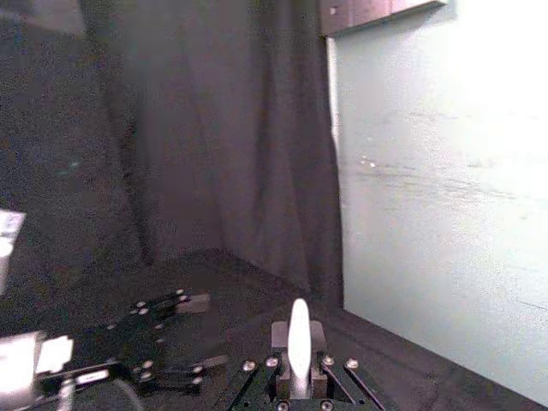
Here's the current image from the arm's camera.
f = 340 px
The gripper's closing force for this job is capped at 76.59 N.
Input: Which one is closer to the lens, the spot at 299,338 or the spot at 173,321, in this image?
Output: The spot at 299,338
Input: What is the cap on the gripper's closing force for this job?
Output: 76.59 N
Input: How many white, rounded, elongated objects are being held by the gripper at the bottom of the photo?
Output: There is one.
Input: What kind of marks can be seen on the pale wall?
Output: It has dark, roughly horizontal scuffs and scratches.
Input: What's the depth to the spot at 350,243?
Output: About 89.6 centimeters
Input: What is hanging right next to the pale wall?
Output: A dark curtain hangs just to the left of the pale wall.
